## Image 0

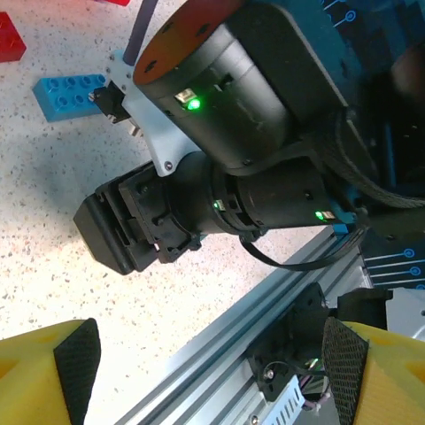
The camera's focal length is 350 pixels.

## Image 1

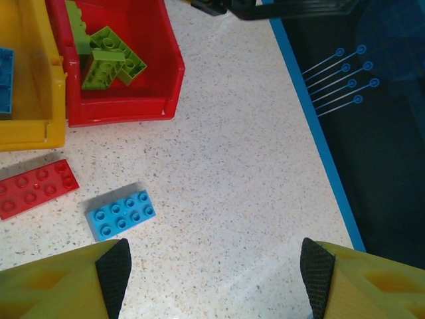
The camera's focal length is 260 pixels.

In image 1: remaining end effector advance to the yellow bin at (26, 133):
0.133 m
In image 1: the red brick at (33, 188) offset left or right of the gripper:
left 0.162 m
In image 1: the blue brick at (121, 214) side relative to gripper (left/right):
left
